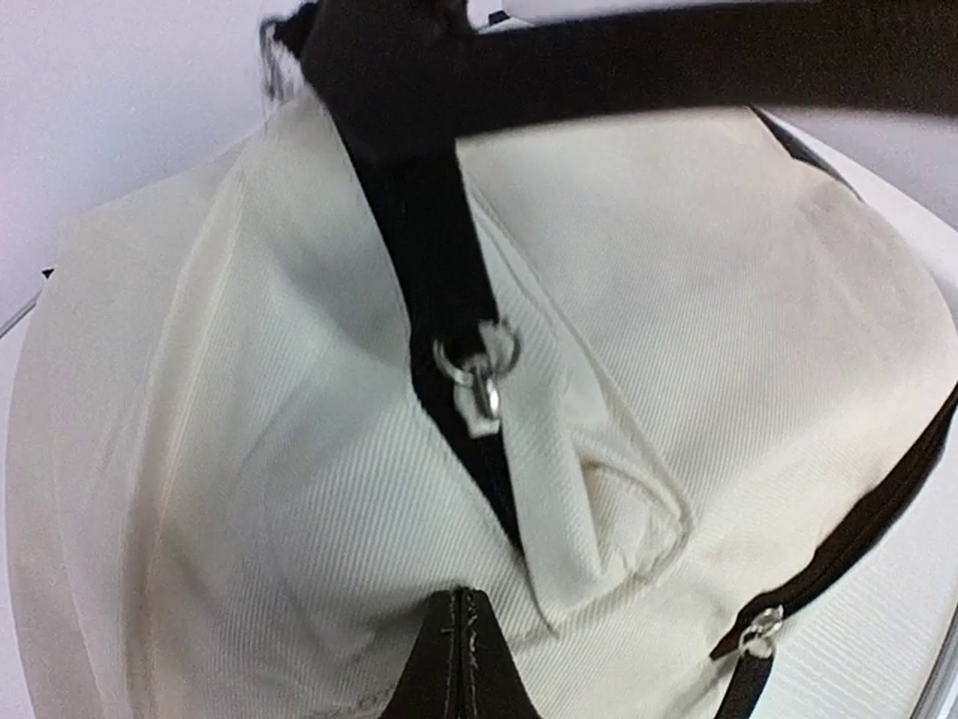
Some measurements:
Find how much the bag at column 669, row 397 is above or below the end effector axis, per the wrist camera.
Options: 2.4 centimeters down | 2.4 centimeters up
2.4 centimeters up
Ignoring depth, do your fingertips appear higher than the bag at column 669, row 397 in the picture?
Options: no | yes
no
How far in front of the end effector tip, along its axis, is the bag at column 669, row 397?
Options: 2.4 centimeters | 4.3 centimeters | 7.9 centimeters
4.3 centimeters
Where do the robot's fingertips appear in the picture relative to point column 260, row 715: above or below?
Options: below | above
above
